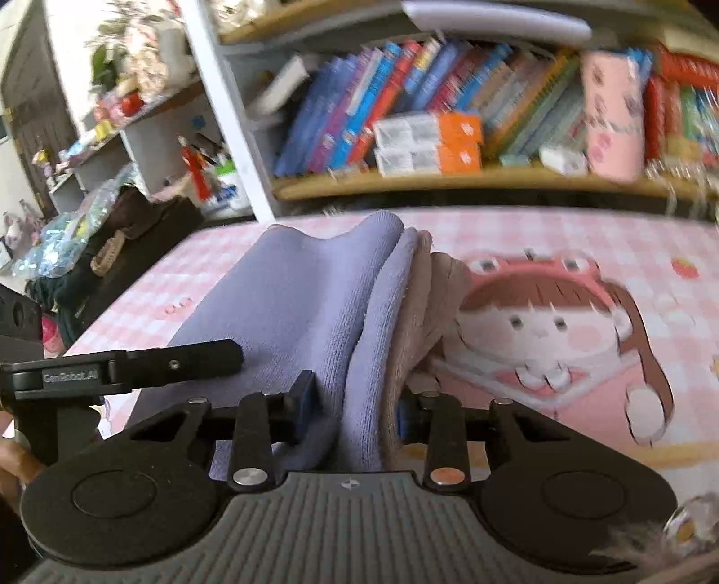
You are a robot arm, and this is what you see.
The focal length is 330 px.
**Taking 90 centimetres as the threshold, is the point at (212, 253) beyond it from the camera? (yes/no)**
No.

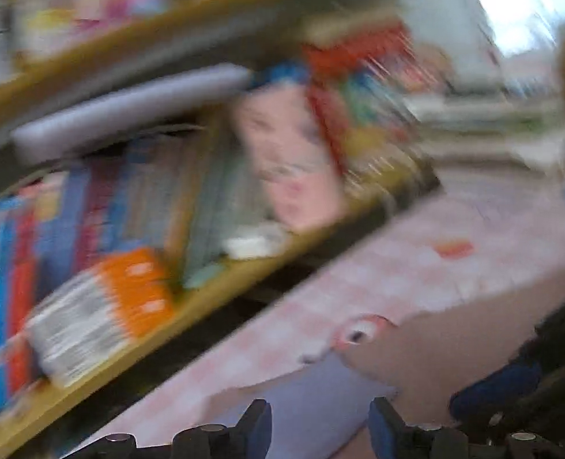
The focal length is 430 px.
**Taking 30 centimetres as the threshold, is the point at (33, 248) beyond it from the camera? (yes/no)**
Yes.

